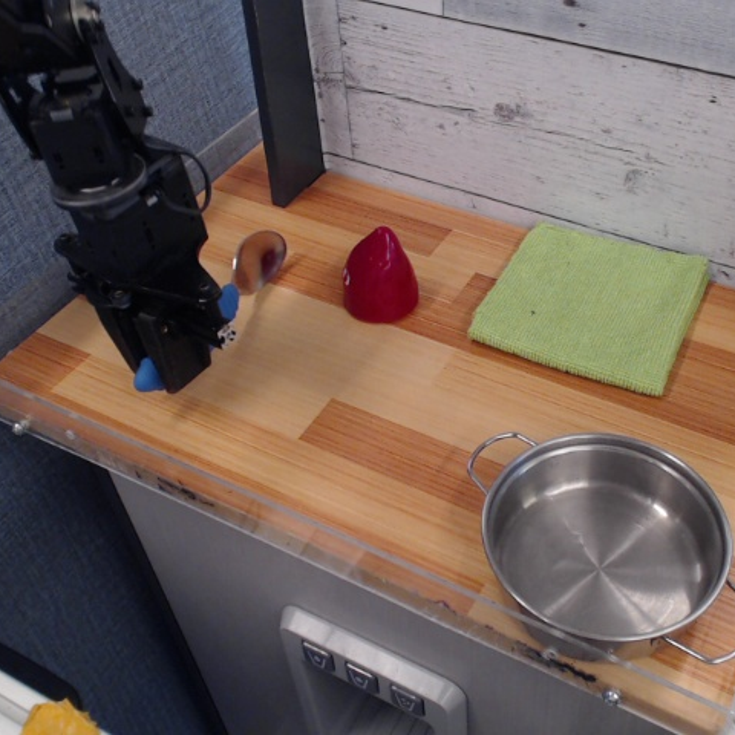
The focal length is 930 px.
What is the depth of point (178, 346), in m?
0.439
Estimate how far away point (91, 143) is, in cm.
37.0
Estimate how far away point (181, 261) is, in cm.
41.6
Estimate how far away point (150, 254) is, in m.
0.410
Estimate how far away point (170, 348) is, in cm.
42.2
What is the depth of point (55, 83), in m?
0.382
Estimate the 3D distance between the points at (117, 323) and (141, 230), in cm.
5.7
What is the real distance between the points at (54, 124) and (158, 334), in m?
0.099
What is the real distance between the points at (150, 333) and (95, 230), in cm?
5.1
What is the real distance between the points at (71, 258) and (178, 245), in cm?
5.4
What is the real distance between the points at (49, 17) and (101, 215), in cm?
8.9
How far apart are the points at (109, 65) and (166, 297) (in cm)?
10.2
